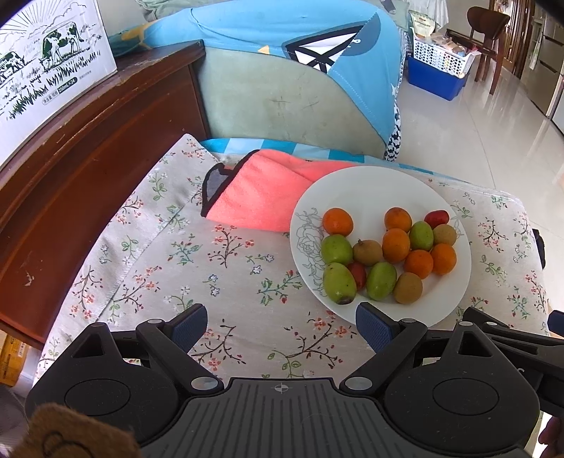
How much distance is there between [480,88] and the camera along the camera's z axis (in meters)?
1.483

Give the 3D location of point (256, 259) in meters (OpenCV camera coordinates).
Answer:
(-0.028, 0.017, 0.274)

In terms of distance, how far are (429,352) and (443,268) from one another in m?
0.181

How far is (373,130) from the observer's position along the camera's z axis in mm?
349

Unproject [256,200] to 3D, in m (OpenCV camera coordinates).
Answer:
(-0.030, -0.049, 0.295)

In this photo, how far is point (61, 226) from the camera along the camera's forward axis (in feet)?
0.715

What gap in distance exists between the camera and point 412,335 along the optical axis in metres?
0.081

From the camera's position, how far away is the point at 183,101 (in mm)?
353

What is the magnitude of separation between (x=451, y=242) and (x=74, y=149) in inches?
16.44

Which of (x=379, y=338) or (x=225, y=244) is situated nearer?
(x=379, y=338)

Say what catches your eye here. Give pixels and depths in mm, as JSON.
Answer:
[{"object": "white plate", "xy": [381, 187], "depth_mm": 302}, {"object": "floral cloth", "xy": [197, 254], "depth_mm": 283}, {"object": "coral towel", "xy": [261, 190], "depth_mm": 299}]

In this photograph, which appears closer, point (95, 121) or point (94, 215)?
point (95, 121)

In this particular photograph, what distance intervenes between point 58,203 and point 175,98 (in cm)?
23.1

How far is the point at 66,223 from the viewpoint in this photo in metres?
0.224

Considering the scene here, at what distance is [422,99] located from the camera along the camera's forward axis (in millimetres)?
1216

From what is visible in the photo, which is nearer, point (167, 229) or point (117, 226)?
point (117, 226)

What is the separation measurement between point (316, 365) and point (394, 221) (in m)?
0.159

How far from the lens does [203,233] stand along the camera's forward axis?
0.302m
